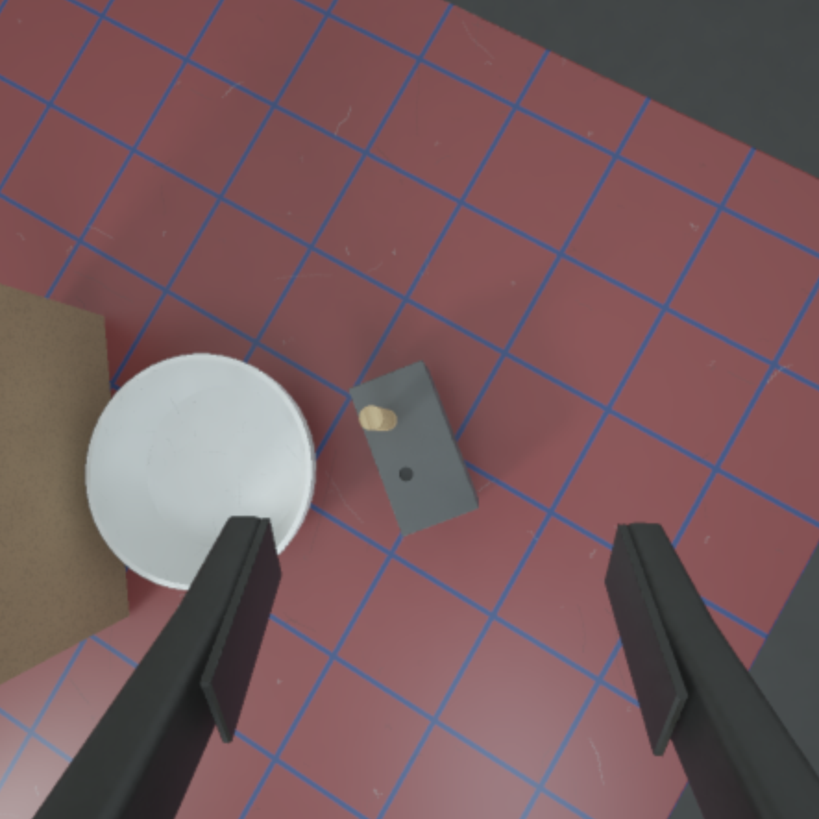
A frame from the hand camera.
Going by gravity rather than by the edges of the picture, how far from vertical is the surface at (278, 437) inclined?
90°
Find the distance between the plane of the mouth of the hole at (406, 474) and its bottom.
0.004 metres
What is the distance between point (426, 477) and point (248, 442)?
0.102 metres
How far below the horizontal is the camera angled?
83°
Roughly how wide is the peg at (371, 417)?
0.009 metres
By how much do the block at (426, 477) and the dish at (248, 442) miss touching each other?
0.027 metres
